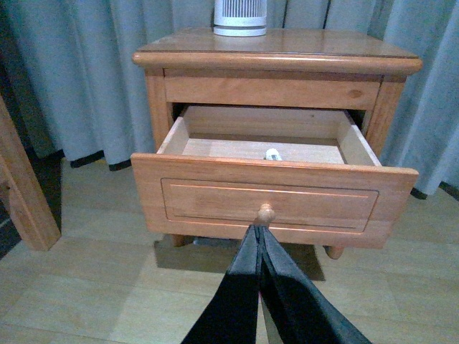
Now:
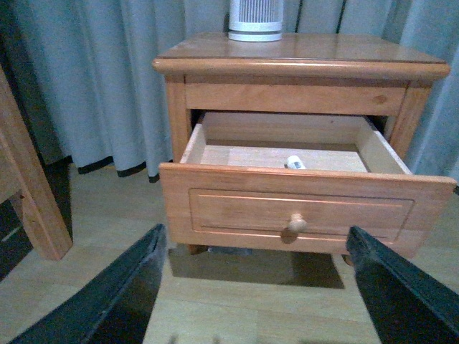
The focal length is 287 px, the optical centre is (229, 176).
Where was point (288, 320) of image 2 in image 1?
hidden
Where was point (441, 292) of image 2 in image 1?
on the gripper
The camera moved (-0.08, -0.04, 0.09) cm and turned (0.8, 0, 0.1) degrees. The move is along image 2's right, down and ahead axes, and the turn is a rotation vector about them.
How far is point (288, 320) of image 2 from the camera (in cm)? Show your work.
In image 1: hidden, so can't triangulate
Depth ≈ 60.1 cm
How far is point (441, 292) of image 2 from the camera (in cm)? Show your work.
In image 1: it moves with the camera, so can't triangulate
Depth ≈ 6.8 cm
